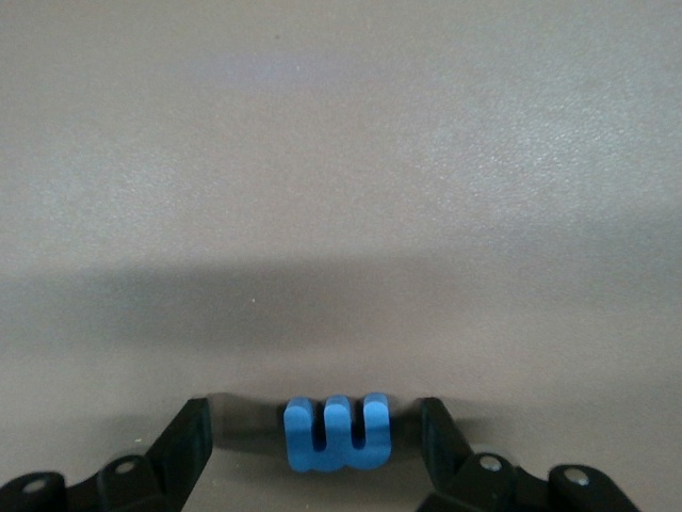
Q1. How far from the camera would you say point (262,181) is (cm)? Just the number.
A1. 14.3

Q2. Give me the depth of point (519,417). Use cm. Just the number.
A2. 14.2

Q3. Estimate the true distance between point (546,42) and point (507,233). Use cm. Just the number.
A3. 6.3

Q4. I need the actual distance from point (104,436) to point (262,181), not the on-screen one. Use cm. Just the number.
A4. 11.4

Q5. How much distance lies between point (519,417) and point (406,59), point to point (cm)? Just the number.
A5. 12.8

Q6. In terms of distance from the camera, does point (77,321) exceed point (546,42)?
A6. Yes.

